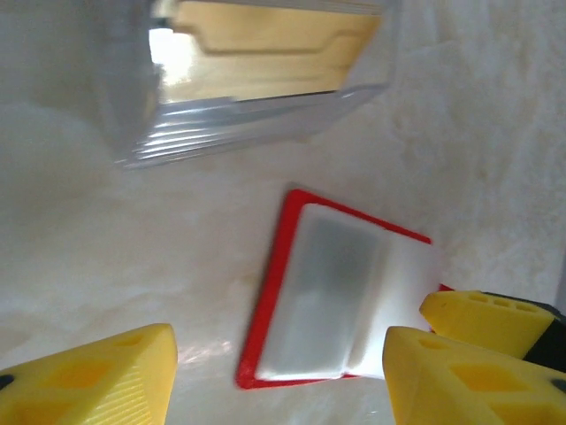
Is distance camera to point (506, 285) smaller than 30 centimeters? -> no
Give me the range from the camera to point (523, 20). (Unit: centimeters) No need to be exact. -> 33
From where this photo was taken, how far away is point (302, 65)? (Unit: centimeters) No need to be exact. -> 13
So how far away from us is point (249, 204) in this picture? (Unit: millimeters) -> 166
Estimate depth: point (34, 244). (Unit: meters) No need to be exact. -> 0.11
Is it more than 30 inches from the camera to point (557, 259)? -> no
